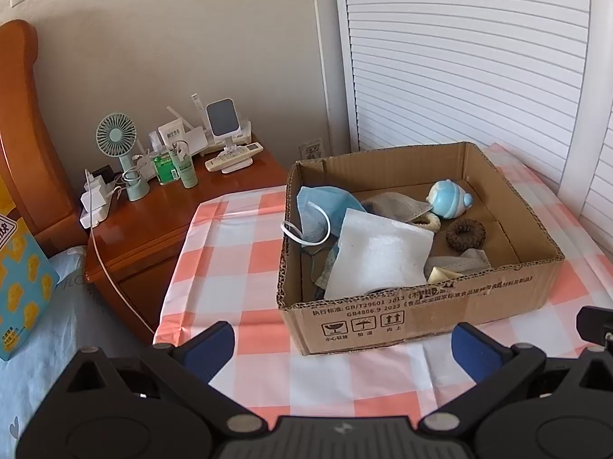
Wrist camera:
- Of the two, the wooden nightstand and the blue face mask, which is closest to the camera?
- the blue face mask
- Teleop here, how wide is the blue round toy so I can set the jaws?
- 0.049 m
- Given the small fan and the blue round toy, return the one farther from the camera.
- the small fan
